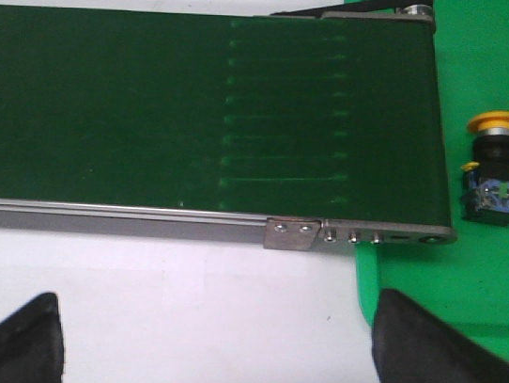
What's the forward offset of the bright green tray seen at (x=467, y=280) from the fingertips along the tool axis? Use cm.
19.9 cm in the pointing direction.
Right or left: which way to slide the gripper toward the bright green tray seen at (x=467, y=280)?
Pretty sure it's right.
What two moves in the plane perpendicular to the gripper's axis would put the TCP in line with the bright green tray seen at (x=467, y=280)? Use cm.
It's 17.6 cm right and 10.2 cm down.
